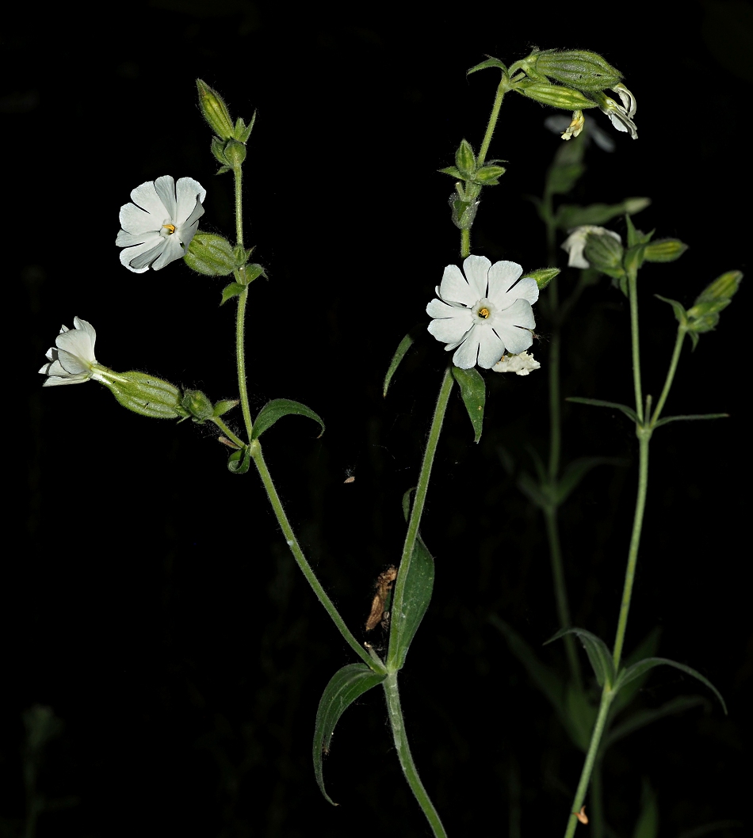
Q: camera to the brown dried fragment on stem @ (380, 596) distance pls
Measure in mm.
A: Seen from the camera, the brown dried fragment on stem @ (380, 596) lies at a depth of 332 mm.
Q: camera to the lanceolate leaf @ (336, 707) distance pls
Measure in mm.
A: Seen from the camera, the lanceolate leaf @ (336, 707) lies at a depth of 302 mm.
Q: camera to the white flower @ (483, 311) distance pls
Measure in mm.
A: Seen from the camera, the white flower @ (483, 311) lies at a depth of 299 mm.
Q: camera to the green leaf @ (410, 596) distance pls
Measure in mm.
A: Seen from the camera, the green leaf @ (410, 596) lies at a depth of 321 mm.
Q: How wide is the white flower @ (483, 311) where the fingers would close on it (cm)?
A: Edge to edge, the white flower @ (483, 311) spans 2.8 cm.
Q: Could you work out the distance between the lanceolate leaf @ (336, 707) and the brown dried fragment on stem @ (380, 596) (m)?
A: The actual distance between the lanceolate leaf @ (336, 707) and the brown dried fragment on stem @ (380, 596) is close to 0.040 m.
